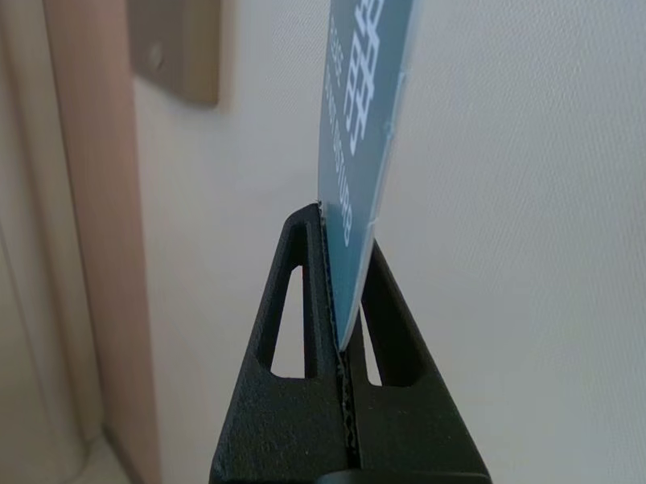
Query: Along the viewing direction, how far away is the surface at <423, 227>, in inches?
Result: 8.3 in
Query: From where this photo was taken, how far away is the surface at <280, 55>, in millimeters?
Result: 241 mm
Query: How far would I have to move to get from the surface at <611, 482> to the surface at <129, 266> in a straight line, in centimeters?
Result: 54.8 cm
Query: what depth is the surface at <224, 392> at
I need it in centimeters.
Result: 41.6 cm
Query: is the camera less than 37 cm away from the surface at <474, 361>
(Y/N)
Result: Y
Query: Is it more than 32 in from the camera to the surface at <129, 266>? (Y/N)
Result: N
